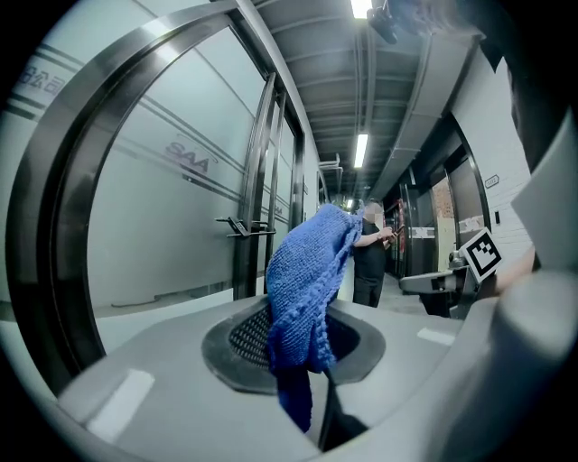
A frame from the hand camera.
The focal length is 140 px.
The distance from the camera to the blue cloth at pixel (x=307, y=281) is 9 cm.
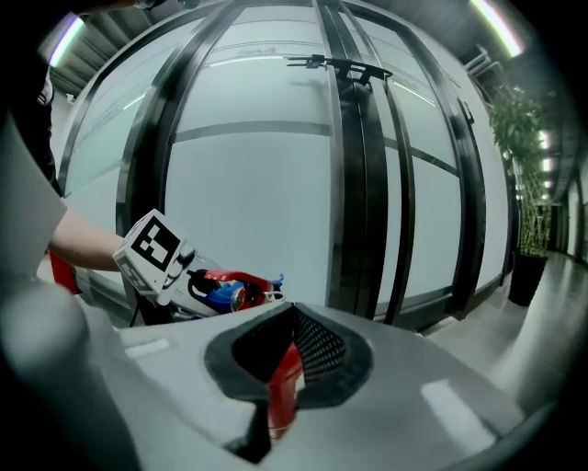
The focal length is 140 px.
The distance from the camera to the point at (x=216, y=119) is 38 cm.
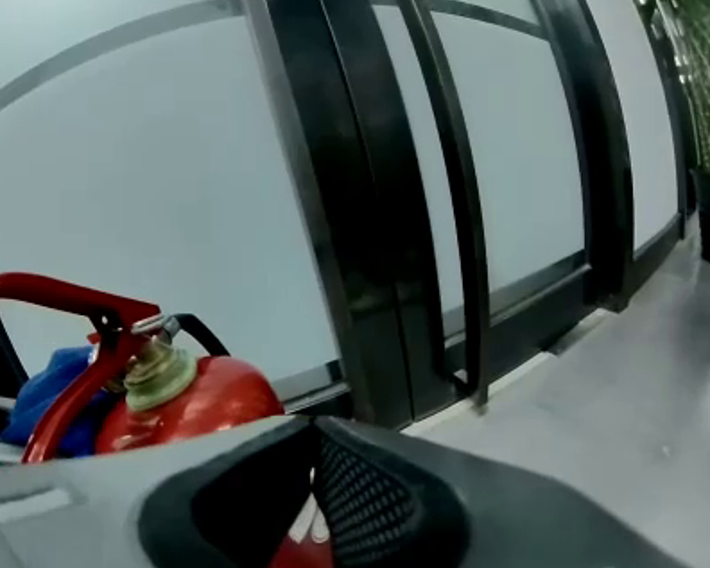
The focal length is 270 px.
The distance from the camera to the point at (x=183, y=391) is 13 cm.
